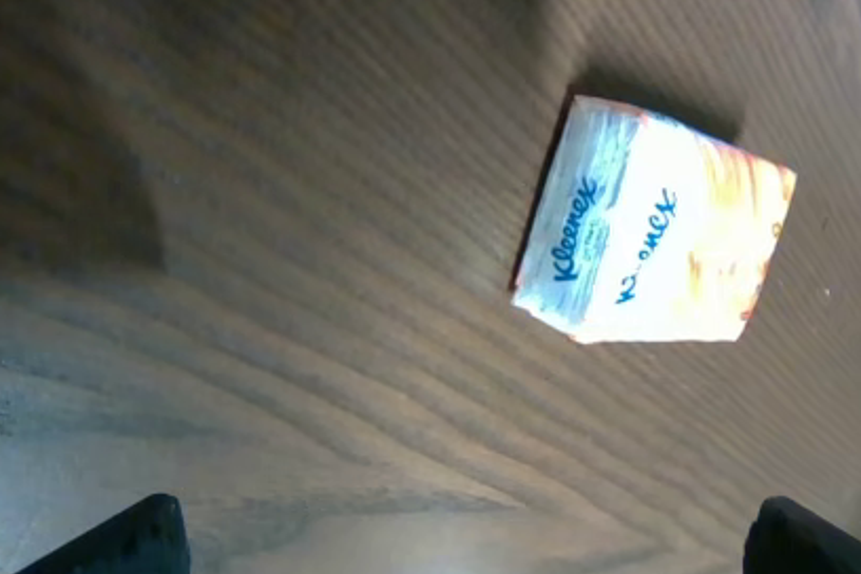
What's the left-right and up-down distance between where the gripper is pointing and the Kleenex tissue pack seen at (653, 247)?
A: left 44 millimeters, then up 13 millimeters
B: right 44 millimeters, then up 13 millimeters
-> B
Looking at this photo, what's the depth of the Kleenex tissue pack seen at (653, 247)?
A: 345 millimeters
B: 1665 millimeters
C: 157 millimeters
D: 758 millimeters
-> C
